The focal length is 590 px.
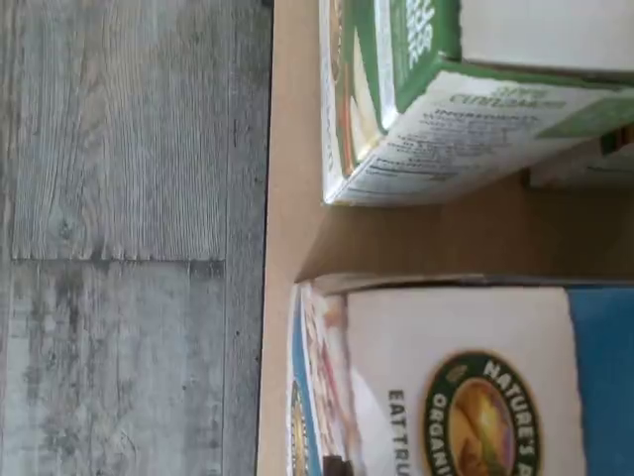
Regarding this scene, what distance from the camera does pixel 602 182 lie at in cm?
30.3

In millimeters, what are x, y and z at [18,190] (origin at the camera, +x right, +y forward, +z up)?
(-194, 381, 37)

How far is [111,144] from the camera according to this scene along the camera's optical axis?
0.39 meters

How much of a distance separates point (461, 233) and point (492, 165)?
122 mm

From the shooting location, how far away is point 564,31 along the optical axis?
11.8 centimetres

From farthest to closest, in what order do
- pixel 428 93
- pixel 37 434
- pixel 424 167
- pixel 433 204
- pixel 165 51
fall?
1. pixel 165 51
2. pixel 37 434
3. pixel 433 204
4. pixel 424 167
5. pixel 428 93

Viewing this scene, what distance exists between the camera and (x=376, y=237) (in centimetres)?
31.5

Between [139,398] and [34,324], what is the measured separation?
0.261 ft

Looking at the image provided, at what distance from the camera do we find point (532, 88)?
12.4 cm

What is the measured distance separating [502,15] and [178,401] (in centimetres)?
32.4

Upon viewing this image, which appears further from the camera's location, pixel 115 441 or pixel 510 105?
pixel 115 441

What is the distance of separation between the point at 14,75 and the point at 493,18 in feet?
1.19

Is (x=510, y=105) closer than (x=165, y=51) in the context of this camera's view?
Yes

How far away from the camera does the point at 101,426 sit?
1.225 ft

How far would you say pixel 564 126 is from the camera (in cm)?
15.2

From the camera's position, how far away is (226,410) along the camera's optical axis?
0.38 m

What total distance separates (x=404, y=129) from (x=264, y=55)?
26.9 centimetres

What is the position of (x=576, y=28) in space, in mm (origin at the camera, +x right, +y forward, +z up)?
(49, 118, 43)

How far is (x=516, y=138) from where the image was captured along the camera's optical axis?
0.16m

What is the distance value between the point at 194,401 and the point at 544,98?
30.9 cm

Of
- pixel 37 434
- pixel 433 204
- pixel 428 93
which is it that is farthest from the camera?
pixel 37 434

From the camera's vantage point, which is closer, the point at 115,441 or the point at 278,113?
the point at 278,113

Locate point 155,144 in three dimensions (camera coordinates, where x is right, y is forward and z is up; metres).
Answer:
(-0.111, 0.390, 0.068)
